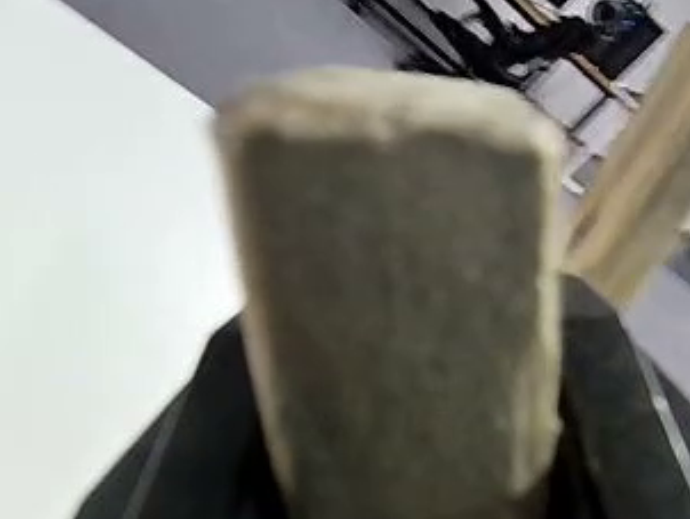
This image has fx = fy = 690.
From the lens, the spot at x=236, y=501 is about 6cm away.
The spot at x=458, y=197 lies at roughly 5cm from the camera.
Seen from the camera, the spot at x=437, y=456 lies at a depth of 6cm.
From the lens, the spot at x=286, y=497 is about 6cm away.
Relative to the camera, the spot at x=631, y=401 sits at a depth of 6cm.
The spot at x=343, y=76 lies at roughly 5cm from the camera.
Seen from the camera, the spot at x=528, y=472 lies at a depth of 6cm.
